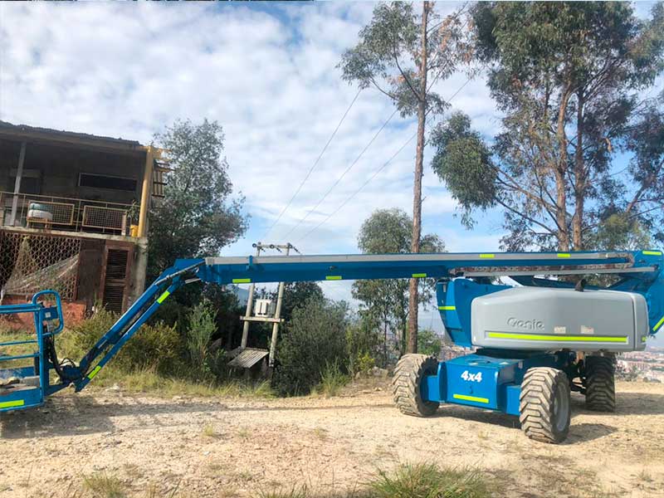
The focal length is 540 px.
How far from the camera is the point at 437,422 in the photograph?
781 cm

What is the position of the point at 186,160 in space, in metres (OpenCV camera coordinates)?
(-5.64, -3.42, 20.80)

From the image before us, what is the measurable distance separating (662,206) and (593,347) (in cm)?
1221

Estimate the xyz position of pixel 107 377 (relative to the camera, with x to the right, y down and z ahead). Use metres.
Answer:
(-4.00, 2.29, 9.59)

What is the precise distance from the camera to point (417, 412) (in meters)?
8.02

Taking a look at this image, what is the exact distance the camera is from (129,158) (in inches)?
781

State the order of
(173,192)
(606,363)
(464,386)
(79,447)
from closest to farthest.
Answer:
(79,447) < (464,386) < (606,363) < (173,192)

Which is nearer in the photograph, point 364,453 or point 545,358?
point 364,453

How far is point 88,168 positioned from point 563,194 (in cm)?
1655

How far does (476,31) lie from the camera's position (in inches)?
697

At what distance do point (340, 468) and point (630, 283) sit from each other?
6649 millimetres

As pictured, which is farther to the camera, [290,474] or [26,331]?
[26,331]

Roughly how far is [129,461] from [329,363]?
26.1ft

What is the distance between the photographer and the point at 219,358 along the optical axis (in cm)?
1325

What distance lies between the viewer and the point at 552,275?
9.13 metres

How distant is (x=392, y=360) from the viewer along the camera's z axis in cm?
1536

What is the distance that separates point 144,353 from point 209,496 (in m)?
6.62

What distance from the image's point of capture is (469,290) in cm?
834

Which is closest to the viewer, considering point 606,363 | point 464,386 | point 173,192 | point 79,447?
point 79,447

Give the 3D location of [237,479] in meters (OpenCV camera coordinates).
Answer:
(-0.86, 2.10, 4.90)

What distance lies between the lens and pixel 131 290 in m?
15.6

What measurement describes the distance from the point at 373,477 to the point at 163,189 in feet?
58.8
